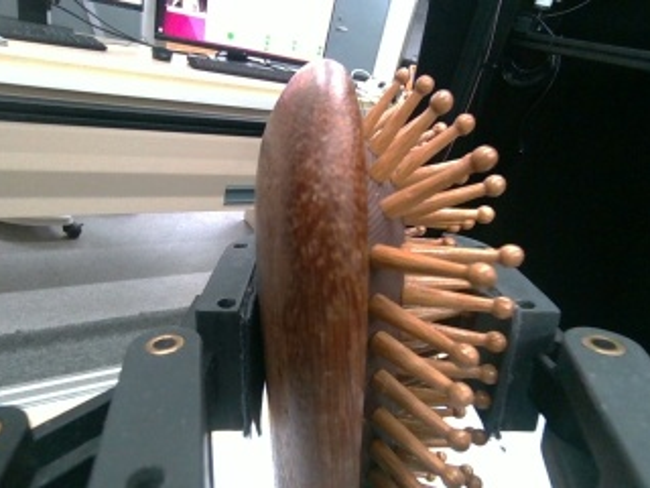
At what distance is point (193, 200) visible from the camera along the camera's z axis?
1.389 metres

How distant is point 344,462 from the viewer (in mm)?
71

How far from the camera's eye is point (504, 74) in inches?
50.60

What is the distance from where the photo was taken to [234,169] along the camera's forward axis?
4.580ft

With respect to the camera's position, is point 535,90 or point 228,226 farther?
point 228,226

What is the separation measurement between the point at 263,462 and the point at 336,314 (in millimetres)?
333

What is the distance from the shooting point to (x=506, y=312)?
81mm

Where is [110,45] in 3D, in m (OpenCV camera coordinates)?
(-0.668, -0.618, 1.336)

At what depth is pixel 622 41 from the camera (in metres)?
1.057

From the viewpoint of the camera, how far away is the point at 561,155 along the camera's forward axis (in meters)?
1.235

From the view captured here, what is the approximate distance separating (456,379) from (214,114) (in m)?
0.974

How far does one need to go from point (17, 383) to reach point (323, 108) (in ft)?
4.339

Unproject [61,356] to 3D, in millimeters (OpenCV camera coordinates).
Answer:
(-724, 310, 1179)

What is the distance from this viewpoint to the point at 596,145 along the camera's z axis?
115.4 cm

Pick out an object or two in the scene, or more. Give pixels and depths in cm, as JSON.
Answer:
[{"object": "hairbrush", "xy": [317, 285], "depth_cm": 6.6}]

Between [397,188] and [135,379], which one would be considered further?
[397,188]

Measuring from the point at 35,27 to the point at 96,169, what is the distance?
48.9 centimetres

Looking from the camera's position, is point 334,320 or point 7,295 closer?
point 334,320
